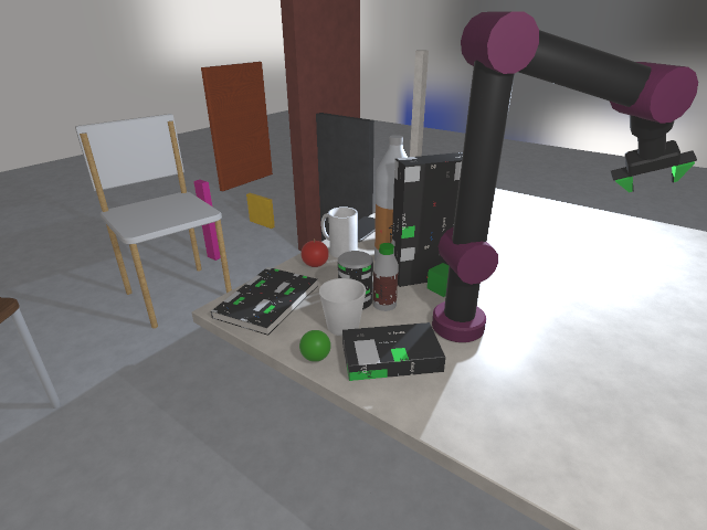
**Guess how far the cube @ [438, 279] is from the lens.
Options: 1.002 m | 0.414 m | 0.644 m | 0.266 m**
1.002 m

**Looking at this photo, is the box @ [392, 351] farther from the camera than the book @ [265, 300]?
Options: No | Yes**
No

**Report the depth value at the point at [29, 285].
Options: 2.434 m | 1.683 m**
2.434 m

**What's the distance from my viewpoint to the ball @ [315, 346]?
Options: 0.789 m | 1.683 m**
0.789 m

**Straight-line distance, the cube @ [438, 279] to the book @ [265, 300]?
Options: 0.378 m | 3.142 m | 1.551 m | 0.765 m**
0.378 m

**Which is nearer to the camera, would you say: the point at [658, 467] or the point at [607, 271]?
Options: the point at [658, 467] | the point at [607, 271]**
the point at [658, 467]

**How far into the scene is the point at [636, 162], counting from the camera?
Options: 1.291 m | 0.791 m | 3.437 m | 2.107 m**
0.791 m

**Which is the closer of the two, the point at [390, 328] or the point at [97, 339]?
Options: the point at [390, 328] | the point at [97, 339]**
the point at [390, 328]

